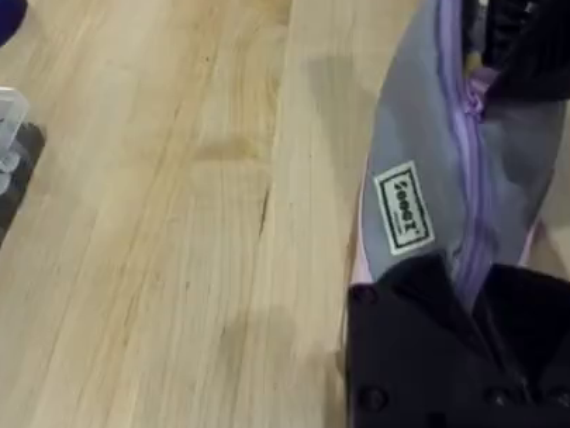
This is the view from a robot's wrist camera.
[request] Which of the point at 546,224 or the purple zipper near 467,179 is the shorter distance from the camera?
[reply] The purple zipper near 467,179 is closest.
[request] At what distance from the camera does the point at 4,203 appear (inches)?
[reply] About 11.5 inches from the camera.
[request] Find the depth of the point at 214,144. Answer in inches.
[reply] Around 12.4 inches.
